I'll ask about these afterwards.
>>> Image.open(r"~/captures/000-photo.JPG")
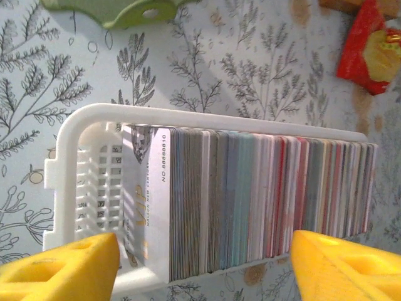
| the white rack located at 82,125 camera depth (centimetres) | 11.7 |
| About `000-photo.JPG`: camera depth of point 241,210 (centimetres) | 15.0 |
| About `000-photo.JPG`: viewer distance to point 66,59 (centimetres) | 14.4 |
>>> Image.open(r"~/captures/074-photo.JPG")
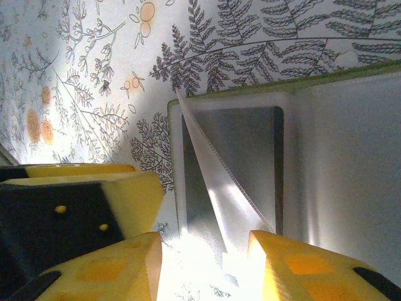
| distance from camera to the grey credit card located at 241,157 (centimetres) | 11.2 |
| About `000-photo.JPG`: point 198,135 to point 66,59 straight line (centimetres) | 9.3 |
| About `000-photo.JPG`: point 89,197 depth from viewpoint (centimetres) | 15.9 |
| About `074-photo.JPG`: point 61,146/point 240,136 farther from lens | point 61,146 |
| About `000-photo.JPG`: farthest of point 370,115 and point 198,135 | point 370,115 |
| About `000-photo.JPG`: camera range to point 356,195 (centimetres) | 21.4 |
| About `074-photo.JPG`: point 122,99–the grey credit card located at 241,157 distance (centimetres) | 10.5 |
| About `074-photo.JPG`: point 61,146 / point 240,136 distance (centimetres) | 20.9 |
